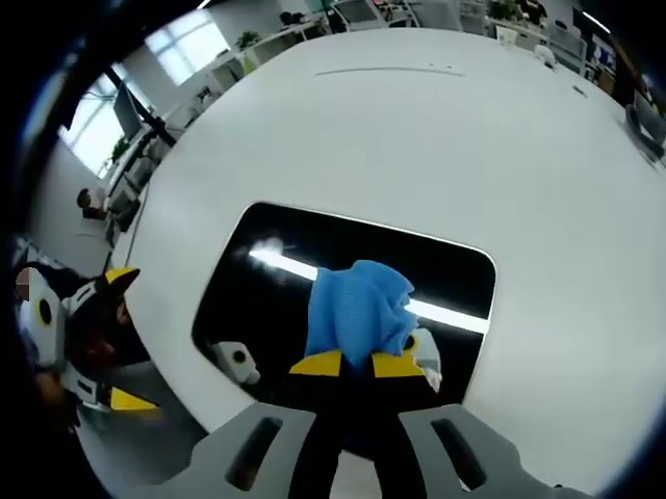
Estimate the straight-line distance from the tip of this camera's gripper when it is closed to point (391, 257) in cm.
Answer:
6.1

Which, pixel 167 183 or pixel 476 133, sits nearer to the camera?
pixel 476 133

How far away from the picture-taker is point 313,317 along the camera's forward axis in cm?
12.4

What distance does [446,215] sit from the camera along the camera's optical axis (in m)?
0.158

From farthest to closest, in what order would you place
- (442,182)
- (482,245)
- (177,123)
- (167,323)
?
(177,123) > (167,323) > (442,182) > (482,245)

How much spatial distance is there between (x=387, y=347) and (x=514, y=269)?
4.40 inches

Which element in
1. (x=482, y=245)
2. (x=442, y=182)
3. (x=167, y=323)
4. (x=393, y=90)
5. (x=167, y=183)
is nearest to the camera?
(x=482, y=245)

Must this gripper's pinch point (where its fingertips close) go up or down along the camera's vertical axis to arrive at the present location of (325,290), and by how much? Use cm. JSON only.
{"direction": "up", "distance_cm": 3.4}

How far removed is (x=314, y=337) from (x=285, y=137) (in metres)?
0.253

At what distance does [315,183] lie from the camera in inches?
8.09

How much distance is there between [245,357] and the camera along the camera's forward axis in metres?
0.149

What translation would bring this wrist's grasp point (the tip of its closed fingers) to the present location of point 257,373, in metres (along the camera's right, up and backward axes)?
(-0.077, -0.037, -0.013)

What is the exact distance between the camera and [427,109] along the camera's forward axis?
21.7 centimetres

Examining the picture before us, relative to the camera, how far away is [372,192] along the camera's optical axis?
0.184 m

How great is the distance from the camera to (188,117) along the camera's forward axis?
269.4 cm

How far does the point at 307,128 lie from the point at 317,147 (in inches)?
2.08

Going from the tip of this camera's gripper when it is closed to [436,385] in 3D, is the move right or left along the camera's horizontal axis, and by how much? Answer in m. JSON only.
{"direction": "right", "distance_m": 0.045}

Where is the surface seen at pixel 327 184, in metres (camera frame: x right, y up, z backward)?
(-0.015, 0.065, -0.201)

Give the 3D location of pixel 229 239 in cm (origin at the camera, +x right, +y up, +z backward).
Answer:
(-11.5, 1.4, -20.2)

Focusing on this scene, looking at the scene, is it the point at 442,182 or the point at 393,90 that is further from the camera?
the point at 393,90

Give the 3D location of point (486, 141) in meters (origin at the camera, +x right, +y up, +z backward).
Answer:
(0.153, 0.119, -0.177)

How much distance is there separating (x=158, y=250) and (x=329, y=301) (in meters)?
0.314

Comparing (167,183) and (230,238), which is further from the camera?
(167,183)

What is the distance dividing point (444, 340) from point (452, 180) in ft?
0.433

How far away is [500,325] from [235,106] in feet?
2.056

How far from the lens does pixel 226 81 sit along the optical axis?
9.055 ft

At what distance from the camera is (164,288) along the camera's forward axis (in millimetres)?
217
